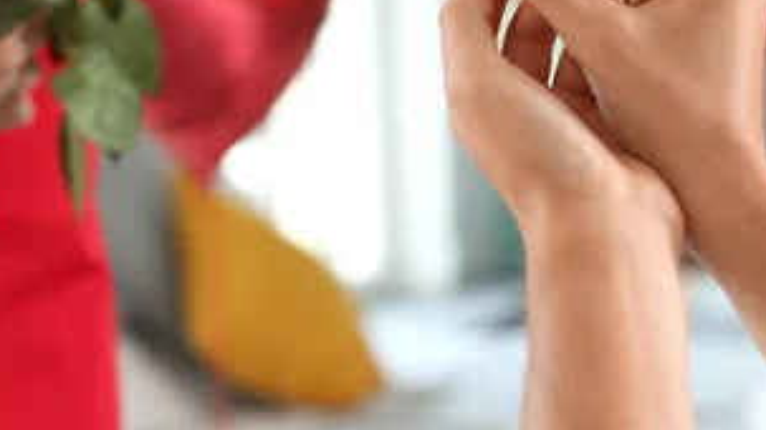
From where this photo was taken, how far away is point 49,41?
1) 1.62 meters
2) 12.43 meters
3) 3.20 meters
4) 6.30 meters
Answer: 1)
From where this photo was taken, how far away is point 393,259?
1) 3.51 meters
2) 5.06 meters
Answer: 2)
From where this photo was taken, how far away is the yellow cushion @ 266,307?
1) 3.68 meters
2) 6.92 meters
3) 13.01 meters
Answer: 1)
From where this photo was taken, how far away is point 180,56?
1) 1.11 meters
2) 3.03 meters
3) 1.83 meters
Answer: 2)
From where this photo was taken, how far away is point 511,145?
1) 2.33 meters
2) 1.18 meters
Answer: 2)
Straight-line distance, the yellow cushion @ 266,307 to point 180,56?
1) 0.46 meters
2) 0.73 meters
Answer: 2)
